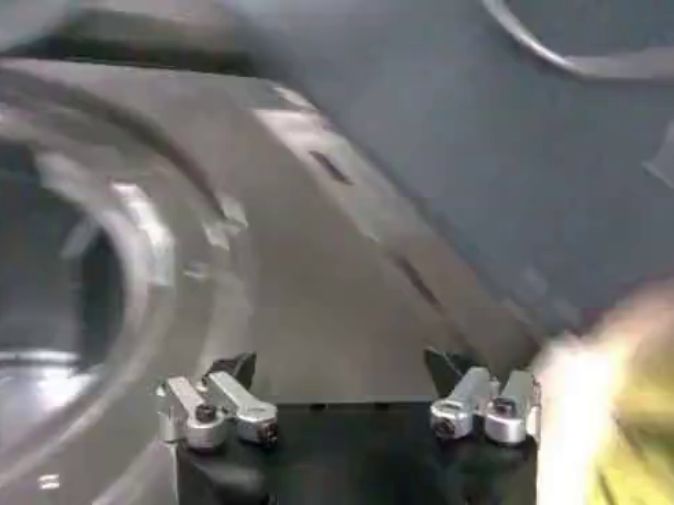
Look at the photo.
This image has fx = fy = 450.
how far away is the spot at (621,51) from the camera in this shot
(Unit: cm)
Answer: 29.8 centimetres
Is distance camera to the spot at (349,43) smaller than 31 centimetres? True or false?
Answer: False
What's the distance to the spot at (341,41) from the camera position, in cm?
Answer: 48.9 centimetres
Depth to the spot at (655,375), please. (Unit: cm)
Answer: 31.1 centimetres
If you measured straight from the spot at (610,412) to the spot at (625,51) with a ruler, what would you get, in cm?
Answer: 25.0 centimetres
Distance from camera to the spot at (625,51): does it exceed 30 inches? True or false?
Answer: False
